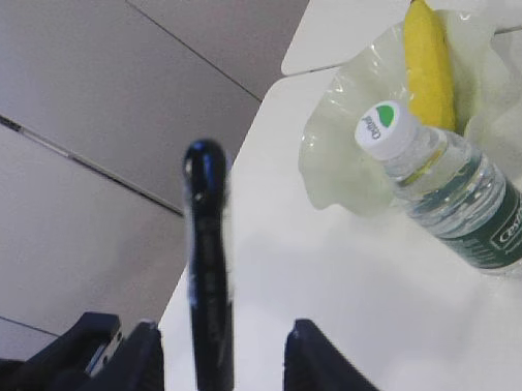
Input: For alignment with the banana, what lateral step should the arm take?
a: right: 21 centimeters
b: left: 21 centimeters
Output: a: right: 21 centimeters
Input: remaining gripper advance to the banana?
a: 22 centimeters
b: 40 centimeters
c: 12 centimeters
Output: b: 40 centimeters
